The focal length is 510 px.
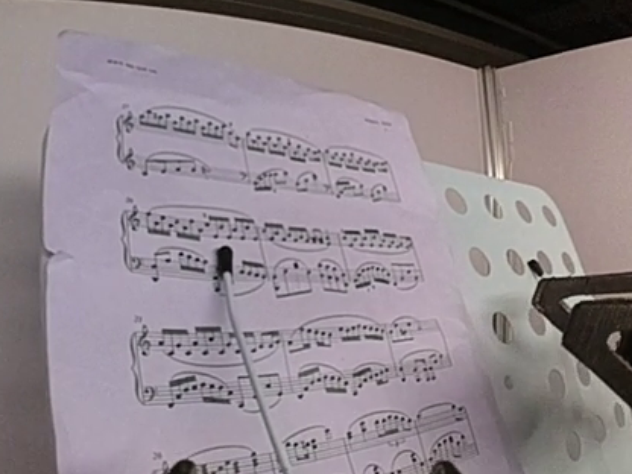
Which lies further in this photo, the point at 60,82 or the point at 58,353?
the point at 60,82

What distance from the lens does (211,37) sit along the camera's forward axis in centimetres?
60.8

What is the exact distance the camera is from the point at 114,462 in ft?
0.453

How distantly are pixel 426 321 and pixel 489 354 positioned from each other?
54 mm

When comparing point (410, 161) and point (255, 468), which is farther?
point (410, 161)

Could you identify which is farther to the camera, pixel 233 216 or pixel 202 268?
pixel 233 216

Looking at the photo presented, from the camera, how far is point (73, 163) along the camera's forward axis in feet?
0.573

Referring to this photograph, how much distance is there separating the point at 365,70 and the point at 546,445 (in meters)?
0.631

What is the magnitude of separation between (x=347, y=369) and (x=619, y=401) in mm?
267

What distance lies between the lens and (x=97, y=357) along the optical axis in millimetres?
151

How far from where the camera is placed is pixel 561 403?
0.292 metres

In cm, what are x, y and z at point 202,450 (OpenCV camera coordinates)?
(-3.7, 7.1, 15.7)

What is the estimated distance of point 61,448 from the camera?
0.130m

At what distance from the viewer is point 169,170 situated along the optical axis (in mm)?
202

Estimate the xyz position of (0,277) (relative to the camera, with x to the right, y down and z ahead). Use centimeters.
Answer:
(-35.3, 4.7, 49.8)

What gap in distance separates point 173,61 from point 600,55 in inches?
31.77

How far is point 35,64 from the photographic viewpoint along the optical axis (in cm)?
48.9

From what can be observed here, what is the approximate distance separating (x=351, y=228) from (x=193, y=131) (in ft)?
0.293

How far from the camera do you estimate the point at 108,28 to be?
0.534 metres

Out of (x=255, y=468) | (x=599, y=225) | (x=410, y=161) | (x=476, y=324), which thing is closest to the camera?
(x=255, y=468)

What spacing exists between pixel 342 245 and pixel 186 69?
0.373ft

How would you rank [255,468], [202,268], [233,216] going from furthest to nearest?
[233,216] > [202,268] > [255,468]

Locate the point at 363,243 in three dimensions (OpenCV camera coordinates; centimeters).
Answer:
(2.3, 0.3, 25.0)
